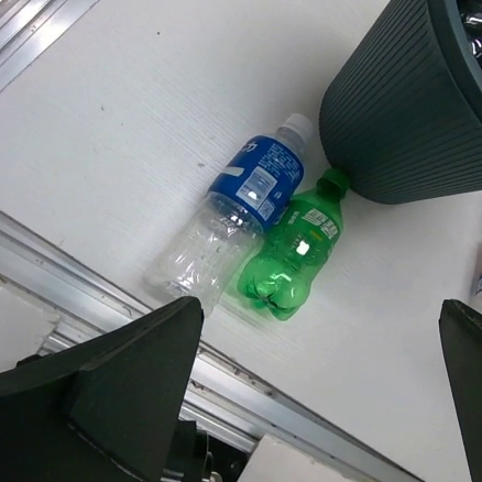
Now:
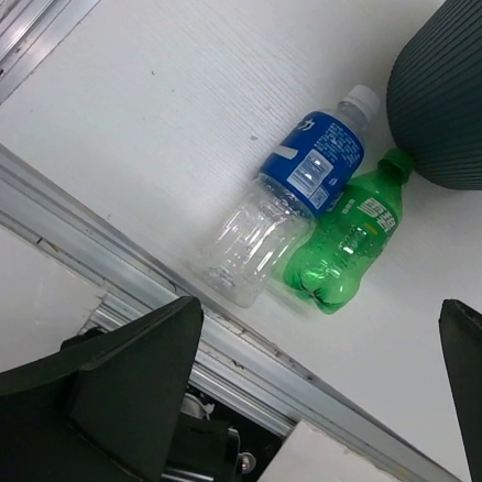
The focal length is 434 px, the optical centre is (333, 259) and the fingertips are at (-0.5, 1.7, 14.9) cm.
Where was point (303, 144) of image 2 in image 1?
[248, 163]
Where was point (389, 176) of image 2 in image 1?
[327, 193]
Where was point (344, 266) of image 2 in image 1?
[295, 271]
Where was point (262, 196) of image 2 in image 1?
[213, 212]
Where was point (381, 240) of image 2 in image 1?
[326, 246]
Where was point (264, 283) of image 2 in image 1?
[220, 294]
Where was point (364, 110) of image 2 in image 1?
[301, 134]
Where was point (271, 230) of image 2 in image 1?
[223, 242]
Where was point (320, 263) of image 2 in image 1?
[272, 270]
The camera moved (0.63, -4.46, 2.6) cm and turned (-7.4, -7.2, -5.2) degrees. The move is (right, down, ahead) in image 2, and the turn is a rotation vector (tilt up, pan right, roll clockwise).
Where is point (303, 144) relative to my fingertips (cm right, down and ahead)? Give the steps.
In image 1: (248, 163)
Lens distortion: small
Corrected for the turn = (248, 163) rotated by (7.4, 7.2, 5.2) degrees = (313, 99)
Shift in y = 99 - 144 = -45 px
Pixels from centre = 99 - 259 = -160 px
Depth = (focal length · move down - pixels from centre · move ahead) / shift = (434 · (-4.46) - (-160) · 2.6) / (-45) = (-1935.64 - (-416)) / (-45) = -1519.64 / (-45) = 33.8 cm
Right of the camera = (x - centre x) · depth / focal length = (303 - 333) · 33.8 / 434 = -2.3 cm
Down from the camera = (y - centre y) · depth / focal length = (144 - 259) · 33.8 / 434 = -9.0 cm
From the fingertips = (right, down, depth) - fingertips = (-2.3, -9.0, 33.8) - (-0.5, 1.7, 14.9) = (-1.8, -10.7, 18.9) cm
Would the fingertips close on that exact spot? no
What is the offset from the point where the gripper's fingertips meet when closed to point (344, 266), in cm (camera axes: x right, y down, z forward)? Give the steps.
In image 1: (295, 271)
Lens distortion: small
Corrected for the turn = (295, 271) rotated by (7.4, 7.2, 5.2) degrees = (351, 214)
Shift in y = 214 - 266 = -52 px
Pixels from centre = 214 - 259 = -45 px
Depth = (focal length · move down - pixels from centre · move ahead) / shift = (434 · (-4.46) - (-45) · 2.6) / (-52) = (-1935.64 - (-117)) / (-52) = -1818.64 / (-52) = 35.0 cm
Right of the camera = (x - centre x) · depth / focal length = (344 - 333) · 35.0 / 434 = 0.9 cm
Down from the camera = (y - centre y) · depth / focal length = (266 - 259) · 35.0 / 434 = 0.6 cm
From the fingertips = (right, down, depth) - fingertips = (0.9, 0.6, 35.0) - (-0.5, 1.7, 14.9) = (1.4, -1.1, 20.1) cm
Would the fingertips close on that exact spot? no
